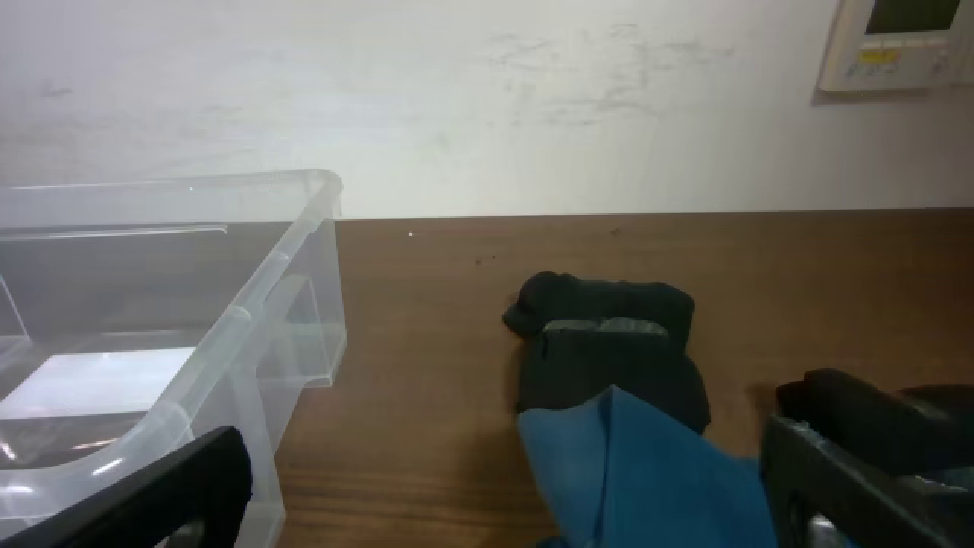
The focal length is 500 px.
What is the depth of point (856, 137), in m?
0.555
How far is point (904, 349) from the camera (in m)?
0.377
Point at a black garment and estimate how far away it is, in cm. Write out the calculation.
Location: (559, 297)
Opposite edges: (518, 302), (690, 319)
Size in pixels = sqrt((690 - 518)^2 + (319 - 302)^2) = 173 px
Actual size: about 13.6 cm
Depth = focal length * actual size / size in pixels = 500 * 13.6 / 173 = 39.3 cm
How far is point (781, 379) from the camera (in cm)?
35.4
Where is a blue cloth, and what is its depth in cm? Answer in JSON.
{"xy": [641, 486], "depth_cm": 20.0}
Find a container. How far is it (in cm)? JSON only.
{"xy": [174, 312], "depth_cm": 43.5}
